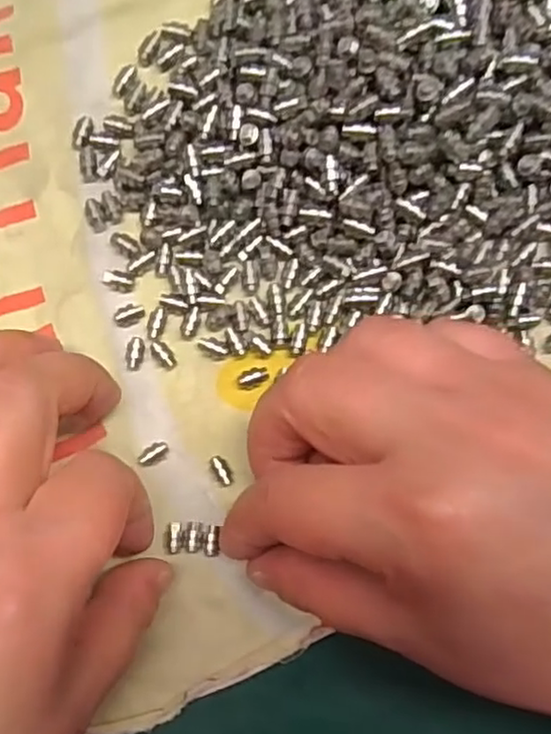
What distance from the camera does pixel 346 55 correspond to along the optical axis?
0.761 feet

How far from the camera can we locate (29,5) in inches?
9.83

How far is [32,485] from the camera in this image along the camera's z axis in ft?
0.530

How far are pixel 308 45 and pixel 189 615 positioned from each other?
17.9 cm

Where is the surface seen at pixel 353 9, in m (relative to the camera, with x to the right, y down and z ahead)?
(0.019, -0.101, 0.238)

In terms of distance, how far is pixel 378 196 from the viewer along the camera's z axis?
231 mm

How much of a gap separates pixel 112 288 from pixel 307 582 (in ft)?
0.377

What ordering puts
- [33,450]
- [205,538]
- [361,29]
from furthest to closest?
[361,29] → [205,538] → [33,450]

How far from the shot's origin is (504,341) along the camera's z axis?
0.194 m

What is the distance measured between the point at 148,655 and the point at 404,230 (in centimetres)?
15.7

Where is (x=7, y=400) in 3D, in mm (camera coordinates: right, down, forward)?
(-67, 9, 162)

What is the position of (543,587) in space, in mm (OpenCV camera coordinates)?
(55, 48, 148)

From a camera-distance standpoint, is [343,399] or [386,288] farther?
[386,288]

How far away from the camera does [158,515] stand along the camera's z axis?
21.6 cm

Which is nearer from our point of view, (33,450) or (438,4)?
(33,450)

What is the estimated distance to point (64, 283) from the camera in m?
0.227

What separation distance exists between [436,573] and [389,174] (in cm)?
12.9

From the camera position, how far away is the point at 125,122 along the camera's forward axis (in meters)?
0.243

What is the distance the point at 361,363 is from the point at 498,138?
0.098m

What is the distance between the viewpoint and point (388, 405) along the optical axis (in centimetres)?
16.7

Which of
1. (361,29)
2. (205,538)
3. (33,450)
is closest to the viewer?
(33,450)

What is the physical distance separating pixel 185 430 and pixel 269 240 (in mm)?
67
